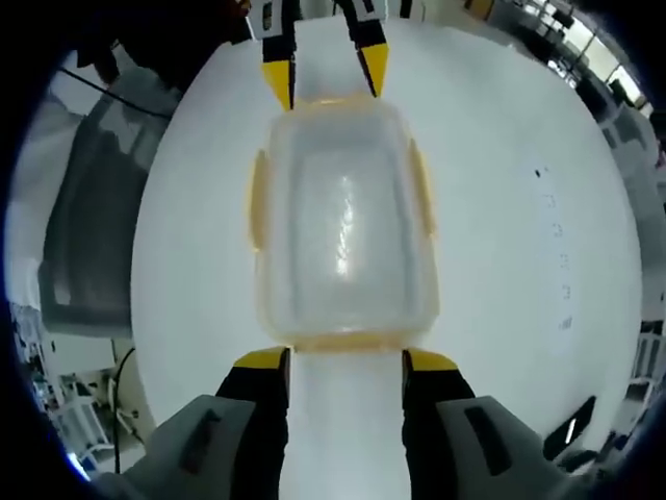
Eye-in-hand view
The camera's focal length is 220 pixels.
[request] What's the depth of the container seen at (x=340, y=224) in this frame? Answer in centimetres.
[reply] 19.7 cm
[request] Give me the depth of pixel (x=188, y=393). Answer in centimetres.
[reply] 17.3 cm
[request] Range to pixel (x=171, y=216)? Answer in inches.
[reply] 8.3 in
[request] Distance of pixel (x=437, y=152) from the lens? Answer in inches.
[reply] 8.1 in
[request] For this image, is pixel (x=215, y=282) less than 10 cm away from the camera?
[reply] Nope
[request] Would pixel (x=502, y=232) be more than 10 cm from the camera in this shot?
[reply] Yep
